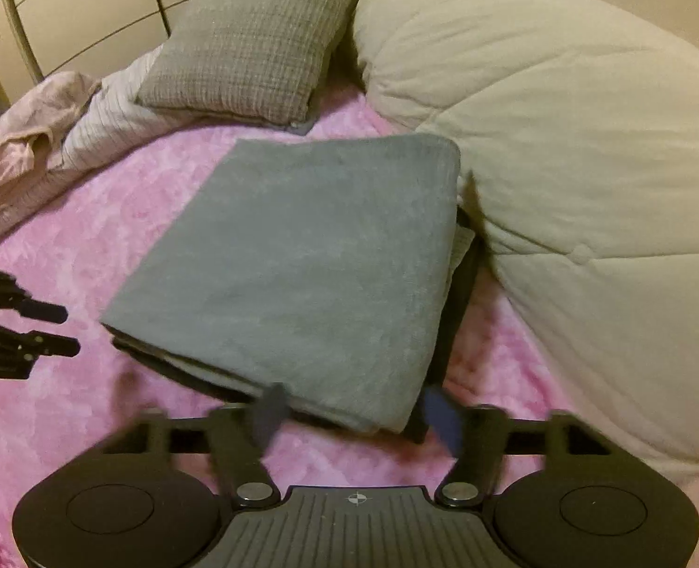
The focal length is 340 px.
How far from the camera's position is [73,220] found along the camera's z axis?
50.4cm

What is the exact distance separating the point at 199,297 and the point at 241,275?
3.8 cm

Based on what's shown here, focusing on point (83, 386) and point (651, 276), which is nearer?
point (651, 276)

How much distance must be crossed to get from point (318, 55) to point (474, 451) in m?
0.616

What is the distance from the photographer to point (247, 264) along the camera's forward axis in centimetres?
26.2

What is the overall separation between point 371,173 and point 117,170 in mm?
585

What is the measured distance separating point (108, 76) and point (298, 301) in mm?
1063

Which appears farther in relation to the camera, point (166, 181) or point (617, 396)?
point (166, 181)

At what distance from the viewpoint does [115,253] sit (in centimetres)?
42.3

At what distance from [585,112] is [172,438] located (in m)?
0.283

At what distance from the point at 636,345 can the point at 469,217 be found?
0.183 m

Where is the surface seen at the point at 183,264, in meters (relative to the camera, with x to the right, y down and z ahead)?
(-0.147, -0.019, 0.287)

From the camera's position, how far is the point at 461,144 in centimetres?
29.5

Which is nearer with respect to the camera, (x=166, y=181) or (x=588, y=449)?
(x=588, y=449)

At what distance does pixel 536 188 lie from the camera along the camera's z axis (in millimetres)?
226

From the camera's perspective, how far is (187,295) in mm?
258

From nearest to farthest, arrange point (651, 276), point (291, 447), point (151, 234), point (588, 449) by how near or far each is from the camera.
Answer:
1. point (588, 449)
2. point (651, 276)
3. point (291, 447)
4. point (151, 234)

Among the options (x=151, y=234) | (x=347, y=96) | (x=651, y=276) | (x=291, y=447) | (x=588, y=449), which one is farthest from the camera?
(x=347, y=96)

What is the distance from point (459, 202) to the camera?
0.307 meters

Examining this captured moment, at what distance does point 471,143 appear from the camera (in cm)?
28.4

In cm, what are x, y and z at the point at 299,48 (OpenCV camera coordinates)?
(-8.2, -39.4, 48.0)

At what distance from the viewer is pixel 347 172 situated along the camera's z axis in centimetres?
29.4

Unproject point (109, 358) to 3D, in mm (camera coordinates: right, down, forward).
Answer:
(-272, 79, 320)
